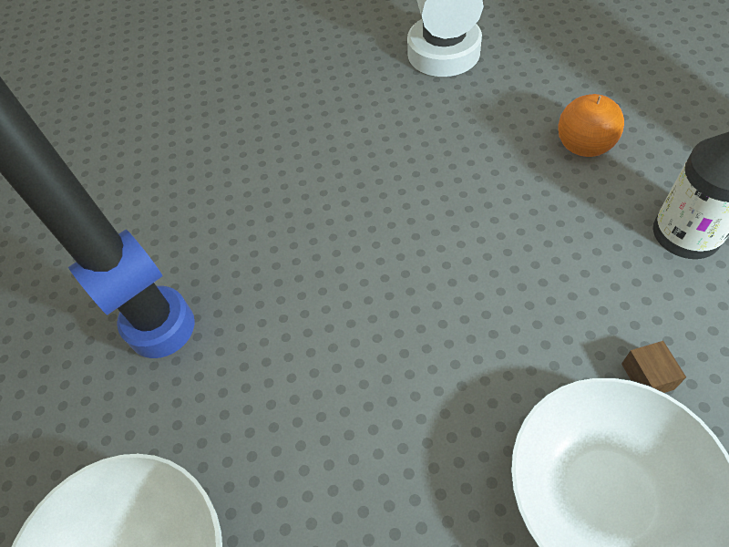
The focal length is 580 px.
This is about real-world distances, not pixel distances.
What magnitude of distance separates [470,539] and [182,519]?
0.799 ft

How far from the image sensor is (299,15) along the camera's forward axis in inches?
35.38

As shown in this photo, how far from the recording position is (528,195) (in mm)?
672

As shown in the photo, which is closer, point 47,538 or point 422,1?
point 47,538

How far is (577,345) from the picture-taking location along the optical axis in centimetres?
56.7

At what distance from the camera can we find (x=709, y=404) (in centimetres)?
52.5

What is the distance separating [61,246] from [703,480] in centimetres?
69.5

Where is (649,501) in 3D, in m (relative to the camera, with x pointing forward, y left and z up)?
(0.482, -0.235, -0.188)

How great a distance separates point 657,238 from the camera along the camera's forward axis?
62.3 cm

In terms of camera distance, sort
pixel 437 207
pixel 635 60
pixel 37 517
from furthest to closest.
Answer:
pixel 635 60
pixel 437 207
pixel 37 517

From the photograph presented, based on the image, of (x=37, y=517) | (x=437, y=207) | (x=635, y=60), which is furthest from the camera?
(x=635, y=60)

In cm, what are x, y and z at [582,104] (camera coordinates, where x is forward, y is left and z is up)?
(65.5, -24.5, 19.0)

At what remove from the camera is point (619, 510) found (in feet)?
1.57

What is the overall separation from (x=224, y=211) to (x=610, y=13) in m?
0.62

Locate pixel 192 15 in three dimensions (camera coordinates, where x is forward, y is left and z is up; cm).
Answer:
(92.3, 27.2, 40.9)

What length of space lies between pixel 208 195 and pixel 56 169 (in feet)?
0.91

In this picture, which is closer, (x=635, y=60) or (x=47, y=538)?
(x=47, y=538)

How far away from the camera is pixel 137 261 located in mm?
504

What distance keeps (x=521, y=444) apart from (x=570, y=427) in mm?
61

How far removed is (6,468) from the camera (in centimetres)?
54.6

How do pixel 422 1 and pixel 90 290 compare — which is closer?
pixel 90 290

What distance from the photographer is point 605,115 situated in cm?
64.4

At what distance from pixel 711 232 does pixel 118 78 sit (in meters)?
0.79
